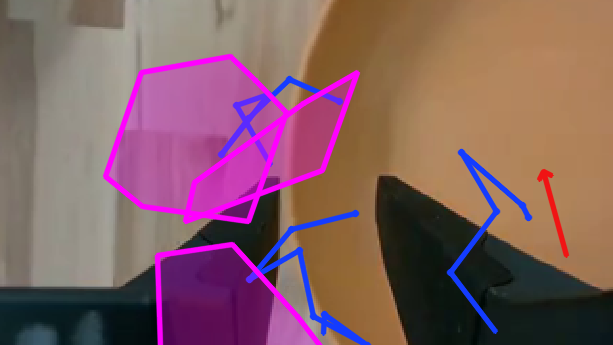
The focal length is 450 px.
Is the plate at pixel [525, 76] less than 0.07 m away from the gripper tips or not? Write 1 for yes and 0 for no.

0

